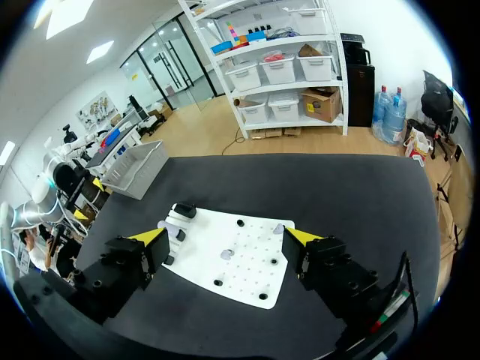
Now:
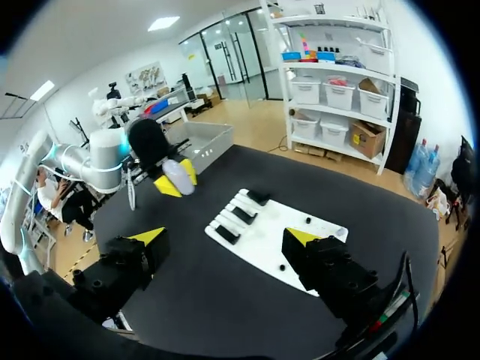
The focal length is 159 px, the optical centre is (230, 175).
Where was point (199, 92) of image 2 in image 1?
[149, 110]
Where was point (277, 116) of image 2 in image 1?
[228, 110]
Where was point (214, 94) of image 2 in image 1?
[165, 106]
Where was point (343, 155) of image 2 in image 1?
[301, 128]
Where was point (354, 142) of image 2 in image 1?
[309, 111]
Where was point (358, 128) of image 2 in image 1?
[308, 96]
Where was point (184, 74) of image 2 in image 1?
[130, 96]
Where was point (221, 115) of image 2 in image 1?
[176, 126]
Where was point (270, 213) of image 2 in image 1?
[200, 222]
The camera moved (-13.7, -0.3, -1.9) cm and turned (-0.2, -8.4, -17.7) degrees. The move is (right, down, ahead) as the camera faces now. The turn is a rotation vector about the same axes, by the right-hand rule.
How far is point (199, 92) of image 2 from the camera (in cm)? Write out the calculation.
In image 1: (149, 110)
Lens distortion: too large to triangulate
Depth by eye ≈ 386.0 cm
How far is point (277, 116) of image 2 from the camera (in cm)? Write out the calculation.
In image 1: (228, 110)
Lens distortion: small
Without the rotation = (228, 110) rotated by (0.2, 8.4, 17.7) degrees = (272, 114)
Shift in x = 272 − 277 = -5 px, too small to triangulate
Depth by eye ≈ 254.8 cm
